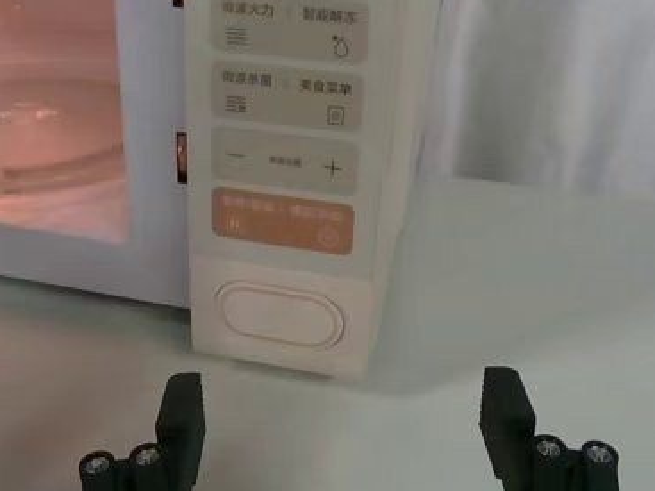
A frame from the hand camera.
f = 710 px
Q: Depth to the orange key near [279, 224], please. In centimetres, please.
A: ~28.5 cm.
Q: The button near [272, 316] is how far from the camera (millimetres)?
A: ~305 mm.
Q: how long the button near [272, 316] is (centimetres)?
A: ~5.6 cm.
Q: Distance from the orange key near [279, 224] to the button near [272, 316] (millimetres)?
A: ~46 mm.
